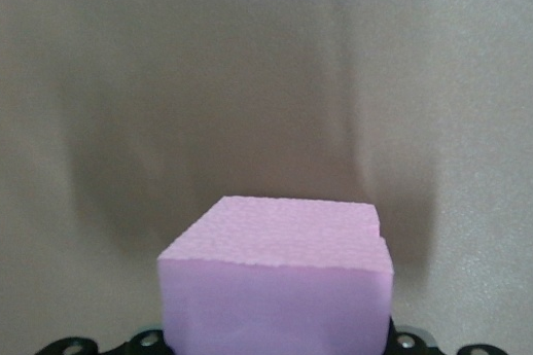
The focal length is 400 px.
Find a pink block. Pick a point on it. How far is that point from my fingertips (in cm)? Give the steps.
Where the fingertips would meet: at (291, 316), depth ~ 16.4 cm
Pink block: at (276, 285), depth ~ 9.7 cm
Ahead = object depth - fingertip depth = 9.7 - 16.4 = -6.7 cm
Right of the fingertips ~ 0.0 cm
Down from the fingertips ~ -3.3 cm
Straight-line distance = sqrt(ahead**2 + right**2 + down**2) = sqrt((-6.7)**2 + 0.0**2 + (-3.3)**2) = 7.5 cm
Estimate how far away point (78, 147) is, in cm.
16.6
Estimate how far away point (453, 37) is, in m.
0.140
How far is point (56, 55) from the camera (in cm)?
16.1
